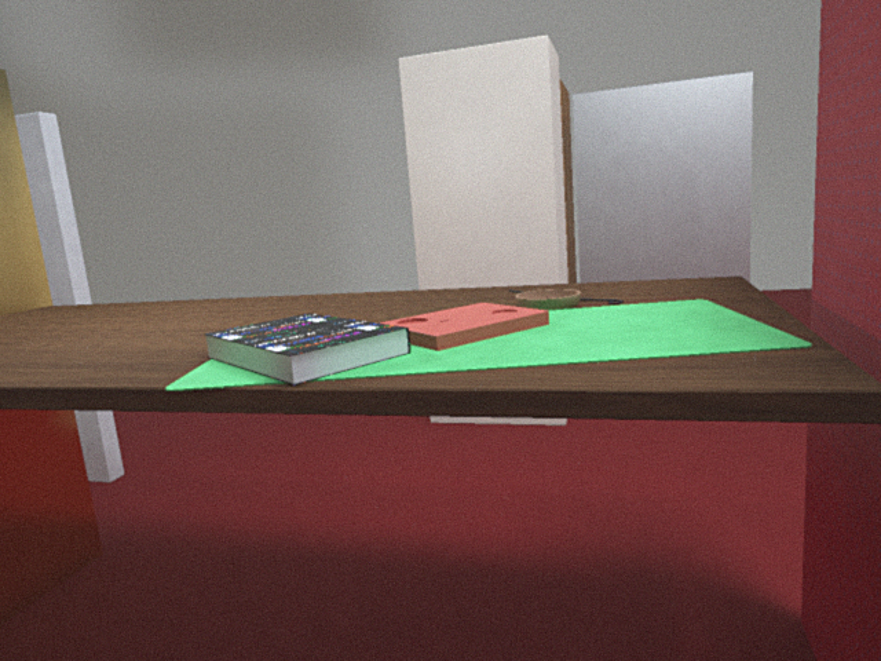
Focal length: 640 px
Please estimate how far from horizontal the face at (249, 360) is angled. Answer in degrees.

about 90°

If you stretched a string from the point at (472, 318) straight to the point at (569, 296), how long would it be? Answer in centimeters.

about 18.6 cm

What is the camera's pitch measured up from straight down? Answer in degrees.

about 79°

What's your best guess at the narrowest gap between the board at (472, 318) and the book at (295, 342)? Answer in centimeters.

about 2.4 cm

